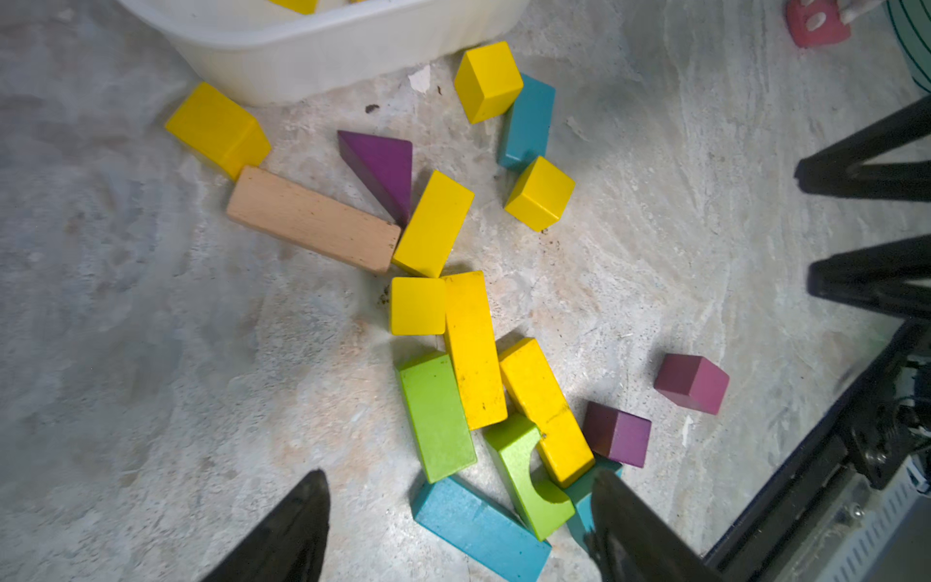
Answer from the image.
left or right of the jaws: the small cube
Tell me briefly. That's left.
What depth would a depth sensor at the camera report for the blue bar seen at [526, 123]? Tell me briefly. It's about 22.4 cm away.
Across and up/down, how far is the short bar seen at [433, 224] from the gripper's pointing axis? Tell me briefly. The gripper should go 1.6 cm left and 3.4 cm up.
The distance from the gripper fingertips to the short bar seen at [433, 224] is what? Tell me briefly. Distance is 14.1 cm.
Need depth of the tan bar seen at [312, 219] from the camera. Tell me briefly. 18.4 cm or so.
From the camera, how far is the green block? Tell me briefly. 18.0 cm from the camera.
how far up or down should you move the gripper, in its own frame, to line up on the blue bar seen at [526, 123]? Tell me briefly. Roughly 8.6 cm up.
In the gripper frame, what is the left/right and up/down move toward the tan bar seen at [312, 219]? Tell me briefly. Go 8.3 cm left and 4.1 cm up.
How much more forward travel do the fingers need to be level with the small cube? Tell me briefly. 9.7 cm from the fingertips.
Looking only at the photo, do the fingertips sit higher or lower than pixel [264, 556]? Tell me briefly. In the photo, the fingertips appear higher than pixel [264, 556].
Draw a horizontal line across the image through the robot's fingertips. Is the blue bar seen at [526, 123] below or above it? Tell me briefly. The blue bar seen at [526, 123] appears above the robot's fingertips in the image.
